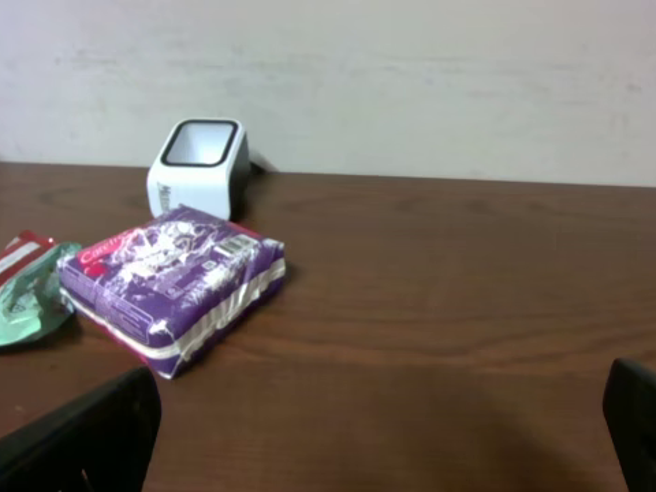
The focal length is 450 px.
Turning the photo 90 degrees so its right edge becomes the bottom, would the barcode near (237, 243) be below or above the gripper? -> above
Would moving the gripper leftward in the image take it from the barcode toward the teal packet near (25, 312)? -> yes
If this image is rotated 90 degrees counterclockwise, would the teal packet near (25, 312) end up below or above the gripper? -> below
